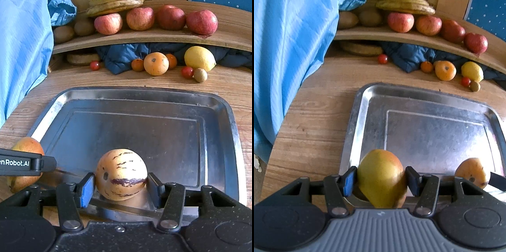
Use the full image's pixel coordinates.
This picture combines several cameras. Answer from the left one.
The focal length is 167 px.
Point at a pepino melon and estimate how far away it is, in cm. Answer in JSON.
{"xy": [121, 174], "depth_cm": 11.8}
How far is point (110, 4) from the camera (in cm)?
26.9
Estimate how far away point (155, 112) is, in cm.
24.1
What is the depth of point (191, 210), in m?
0.132
